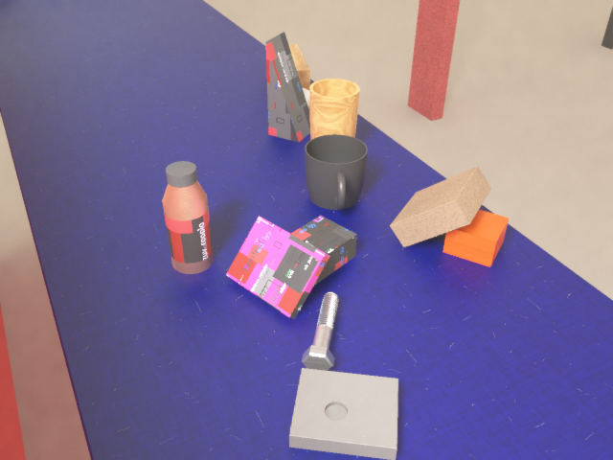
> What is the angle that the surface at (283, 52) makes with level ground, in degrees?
70°
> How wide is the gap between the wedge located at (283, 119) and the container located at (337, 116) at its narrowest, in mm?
29 millimeters
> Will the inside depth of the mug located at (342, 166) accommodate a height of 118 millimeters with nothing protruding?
nope
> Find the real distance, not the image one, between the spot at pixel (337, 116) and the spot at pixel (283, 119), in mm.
116 millimeters
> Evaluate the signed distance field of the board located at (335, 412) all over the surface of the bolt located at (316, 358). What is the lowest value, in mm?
7 millimeters
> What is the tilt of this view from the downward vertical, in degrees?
54°
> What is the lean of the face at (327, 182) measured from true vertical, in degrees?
3°
